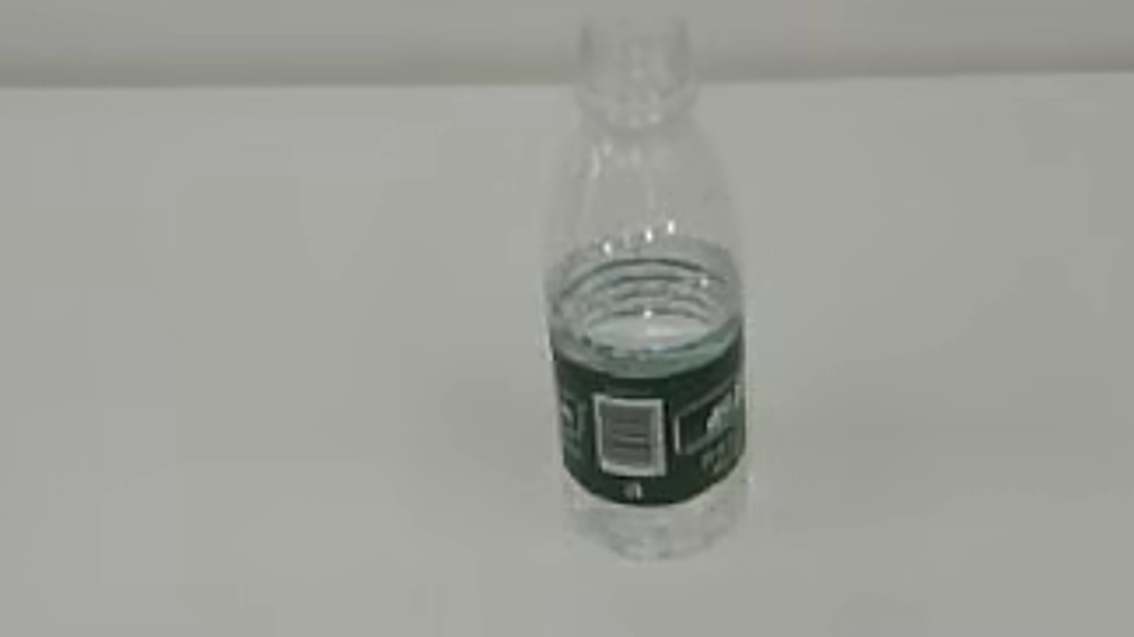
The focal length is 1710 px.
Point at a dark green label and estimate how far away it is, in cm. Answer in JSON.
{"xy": [649, 439], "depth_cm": 51.8}
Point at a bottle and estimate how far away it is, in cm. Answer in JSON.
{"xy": [638, 267], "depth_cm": 48.3}
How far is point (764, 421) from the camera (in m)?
0.599
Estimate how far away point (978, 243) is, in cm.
67.2
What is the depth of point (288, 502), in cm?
57.5
